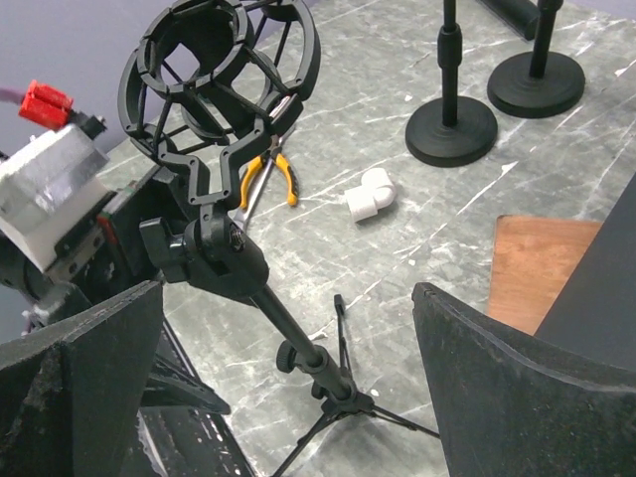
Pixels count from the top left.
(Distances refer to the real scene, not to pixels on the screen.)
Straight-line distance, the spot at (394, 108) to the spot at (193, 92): 46.4 centimeters.
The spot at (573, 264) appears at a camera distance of 41.3 centimeters.
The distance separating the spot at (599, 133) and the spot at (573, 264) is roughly 18.3 centimeters.
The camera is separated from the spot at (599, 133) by 49.6 centimeters.
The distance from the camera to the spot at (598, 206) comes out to 45.1 centimeters.
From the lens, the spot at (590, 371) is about 7.5 centimeters away.
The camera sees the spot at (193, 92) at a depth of 17.7 centimeters.
